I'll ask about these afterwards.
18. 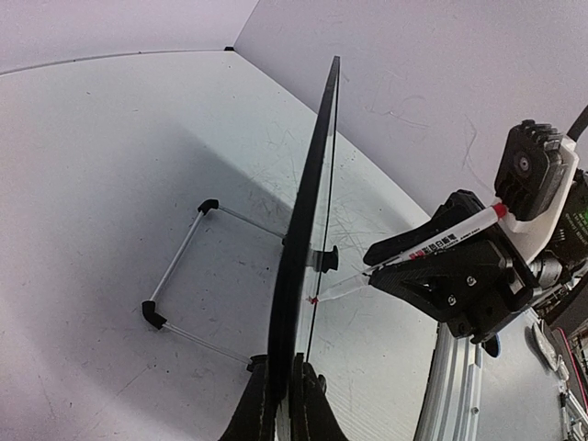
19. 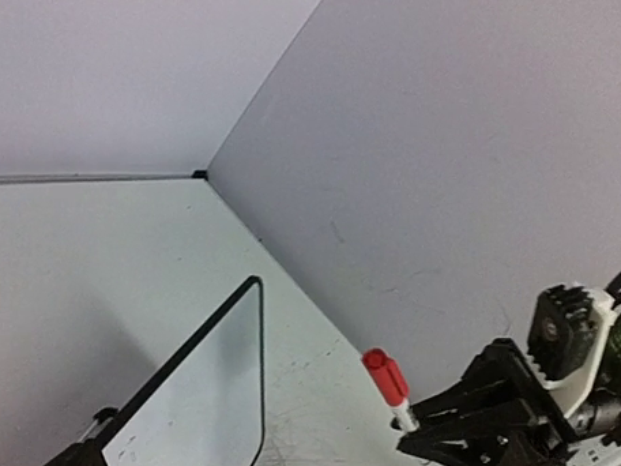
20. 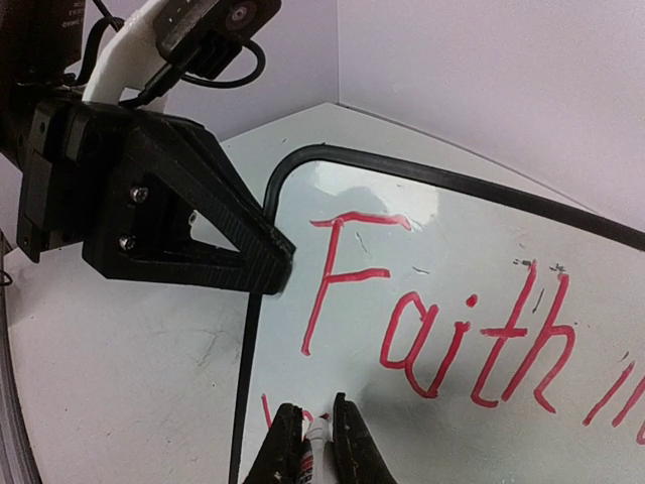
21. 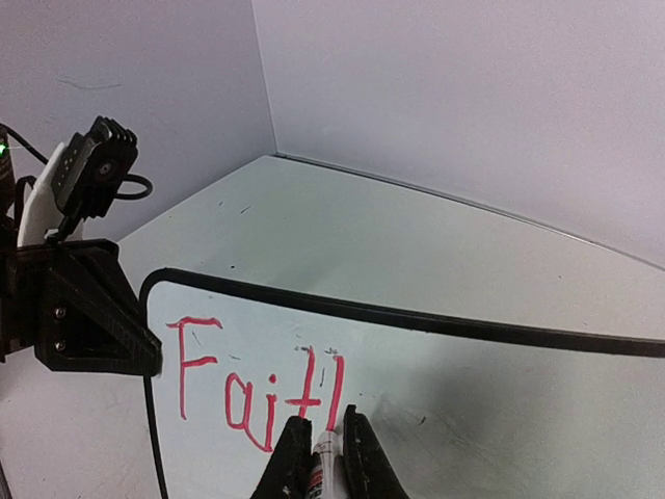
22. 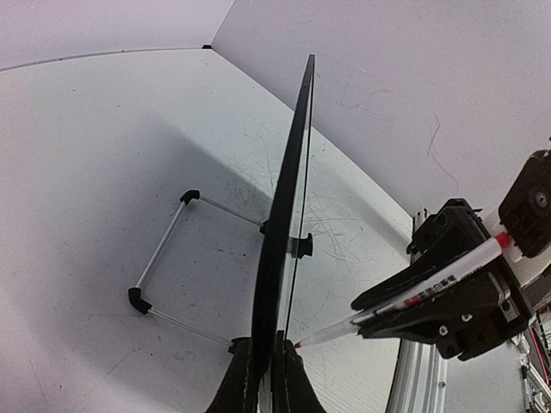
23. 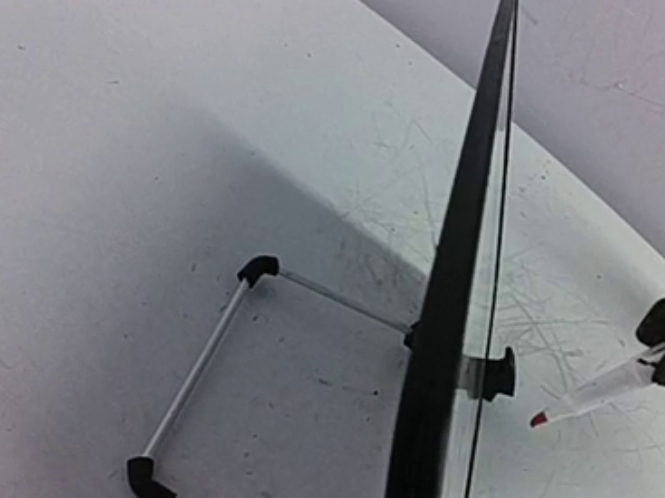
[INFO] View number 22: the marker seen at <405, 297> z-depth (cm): 14
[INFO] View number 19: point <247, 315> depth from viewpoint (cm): 37
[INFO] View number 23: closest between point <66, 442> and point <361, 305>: point <66, 442>
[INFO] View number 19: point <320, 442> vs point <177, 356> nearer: point <177, 356>
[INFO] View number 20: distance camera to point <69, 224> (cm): 12
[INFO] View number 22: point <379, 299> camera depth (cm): 15
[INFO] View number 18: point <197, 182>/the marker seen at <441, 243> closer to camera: marker seen at <441, 243>
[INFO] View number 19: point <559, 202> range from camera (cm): 63
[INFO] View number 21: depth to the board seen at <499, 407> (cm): 11
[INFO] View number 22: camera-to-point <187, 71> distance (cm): 57
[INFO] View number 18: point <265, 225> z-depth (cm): 38
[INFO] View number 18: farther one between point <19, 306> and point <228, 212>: point <228, 212>
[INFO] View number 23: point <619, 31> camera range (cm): 61
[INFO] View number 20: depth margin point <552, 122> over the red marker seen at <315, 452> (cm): 35
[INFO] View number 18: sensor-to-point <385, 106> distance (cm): 65
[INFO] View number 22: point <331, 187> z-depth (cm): 55
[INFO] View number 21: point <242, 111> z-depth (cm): 69
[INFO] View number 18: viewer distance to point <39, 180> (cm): 24
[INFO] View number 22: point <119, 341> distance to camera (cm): 20
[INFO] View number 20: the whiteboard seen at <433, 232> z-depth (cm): 10
